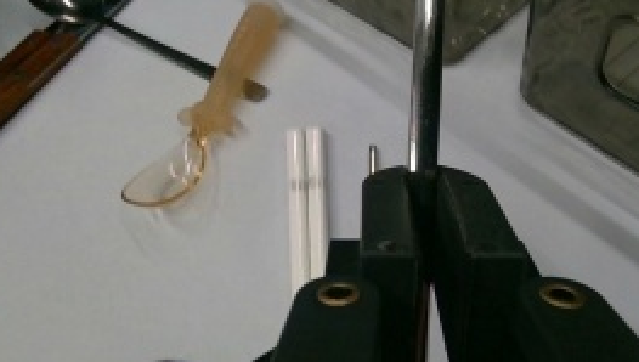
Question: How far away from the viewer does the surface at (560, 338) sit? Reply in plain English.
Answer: From where the picture was taken, the surface at (560, 338) is about 5.9 centimetres away.

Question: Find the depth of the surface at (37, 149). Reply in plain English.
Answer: The distance from the camera to the surface at (37, 149) comes out to 27.1 centimetres.

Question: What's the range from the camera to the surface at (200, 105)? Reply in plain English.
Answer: Measured from the camera, the surface at (200, 105) is 24.4 centimetres away.

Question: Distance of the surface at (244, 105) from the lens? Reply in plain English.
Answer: In this image, the depth of the surface at (244, 105) is roughly 25.2 centimetres.

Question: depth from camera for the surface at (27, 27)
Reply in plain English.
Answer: The surface at (27, 27) has a depth from the camera of 34.1 centimetres.

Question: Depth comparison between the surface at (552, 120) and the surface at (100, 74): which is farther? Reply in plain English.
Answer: Of the surface at (552, 120) and the surface at (100, 74), the one sitting further away is the surface at (100, 74).

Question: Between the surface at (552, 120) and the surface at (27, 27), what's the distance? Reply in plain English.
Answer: The direct distance between the surface at (552, 120) and the surface at (27, 27) works out to 31.4 centimetres.

